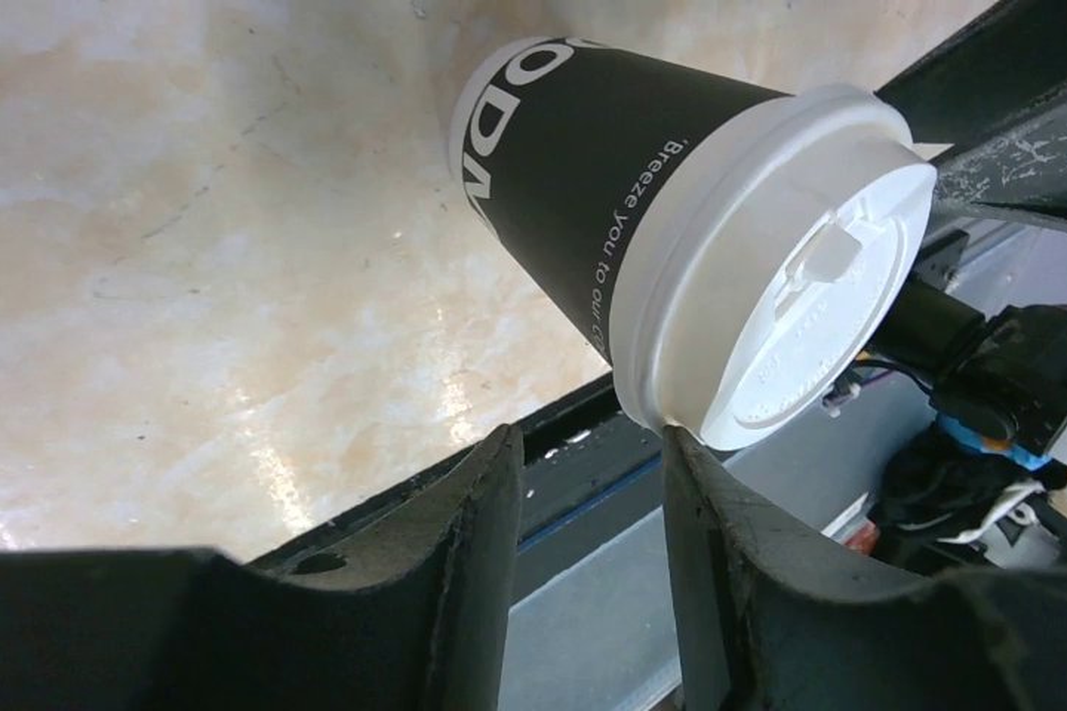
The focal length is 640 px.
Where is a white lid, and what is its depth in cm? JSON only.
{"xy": [781, 288], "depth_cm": 12.0}
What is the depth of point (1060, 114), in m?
0.142
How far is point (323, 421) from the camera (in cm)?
22.8
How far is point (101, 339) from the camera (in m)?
0.166
